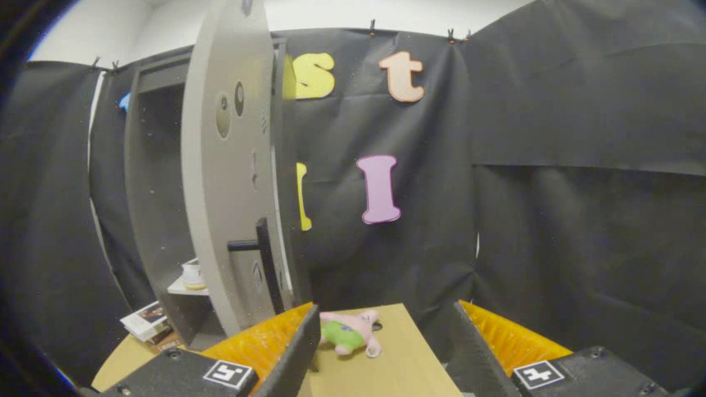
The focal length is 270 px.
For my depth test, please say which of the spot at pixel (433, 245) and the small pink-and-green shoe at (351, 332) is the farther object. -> the spot at pixel (433, 245)
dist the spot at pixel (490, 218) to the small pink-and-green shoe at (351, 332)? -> 73.7 cm
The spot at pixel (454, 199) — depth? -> 109.5 cm
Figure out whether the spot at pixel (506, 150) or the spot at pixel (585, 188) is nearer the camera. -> the spot at pixel (585, 188)
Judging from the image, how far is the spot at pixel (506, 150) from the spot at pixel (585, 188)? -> 36.7 cm
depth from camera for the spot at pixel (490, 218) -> 99.4 cm
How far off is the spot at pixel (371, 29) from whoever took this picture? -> 99.6 cm
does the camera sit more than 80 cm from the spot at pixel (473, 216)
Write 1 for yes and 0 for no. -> 1
